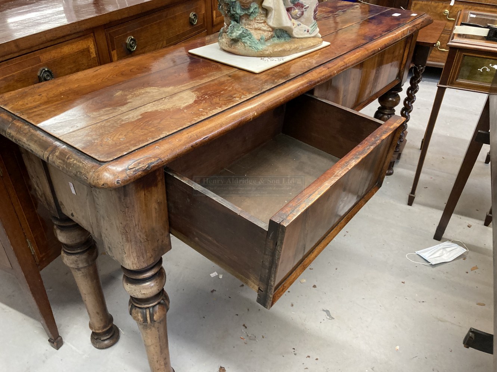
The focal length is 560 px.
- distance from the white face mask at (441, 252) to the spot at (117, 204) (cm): 146
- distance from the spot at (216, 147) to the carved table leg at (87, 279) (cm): 53
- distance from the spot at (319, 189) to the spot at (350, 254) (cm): 104
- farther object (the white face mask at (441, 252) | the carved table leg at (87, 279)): white face mask
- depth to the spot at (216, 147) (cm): 162
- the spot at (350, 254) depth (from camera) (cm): 219
